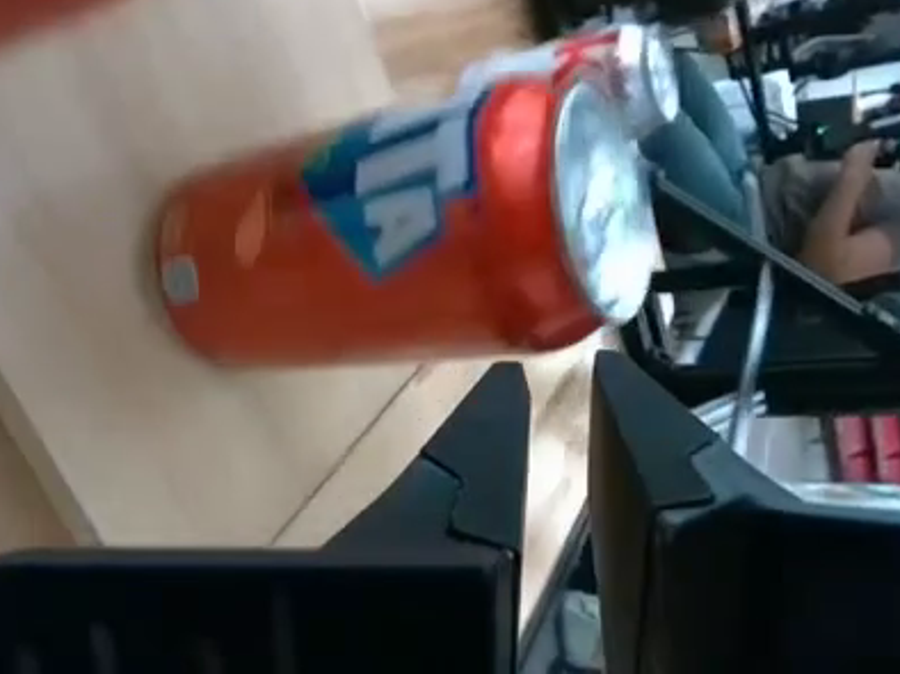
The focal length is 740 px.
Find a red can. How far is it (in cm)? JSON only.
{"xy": [437, 231], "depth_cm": 15.9}
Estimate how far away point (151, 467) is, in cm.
19.9
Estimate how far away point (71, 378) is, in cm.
18.4
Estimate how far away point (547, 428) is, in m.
0.52
